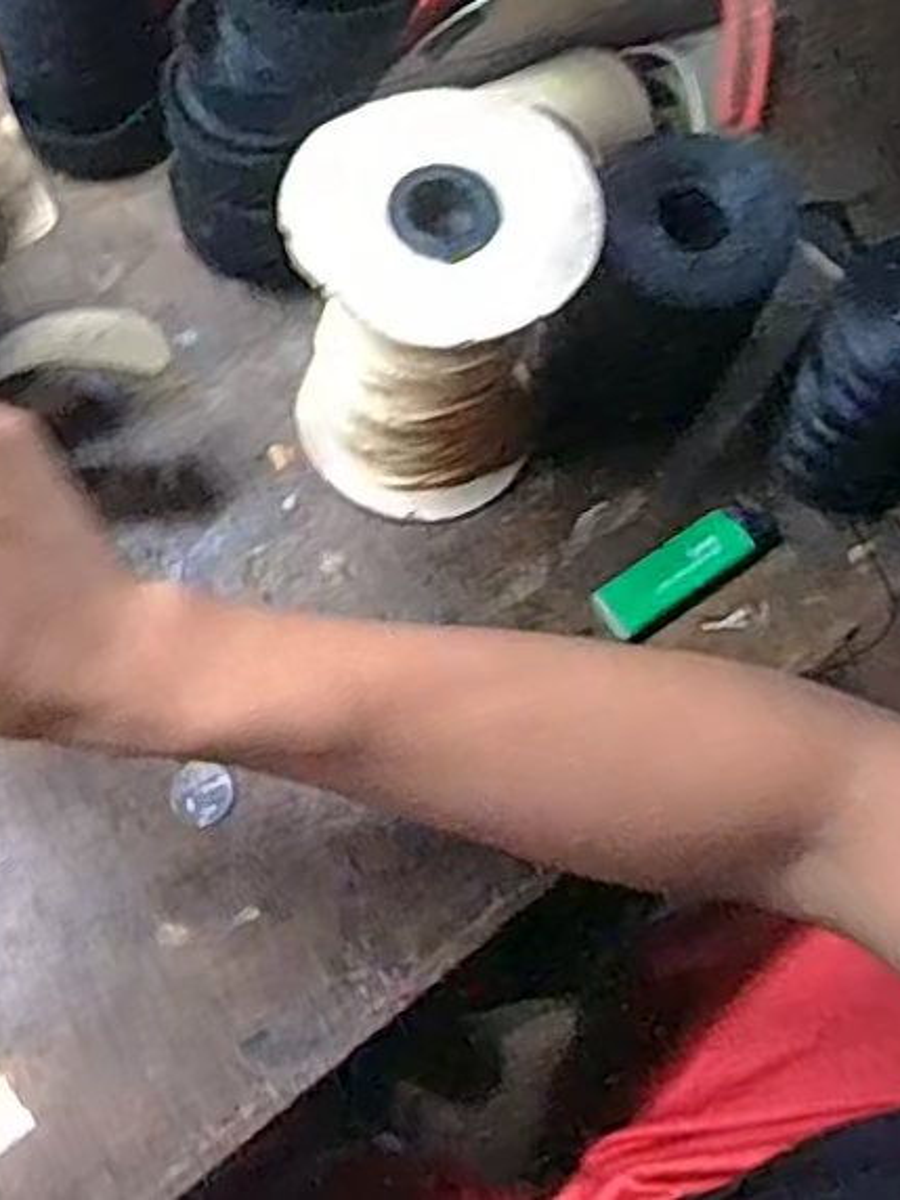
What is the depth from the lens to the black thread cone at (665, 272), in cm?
49.5
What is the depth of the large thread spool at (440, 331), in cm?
47.4
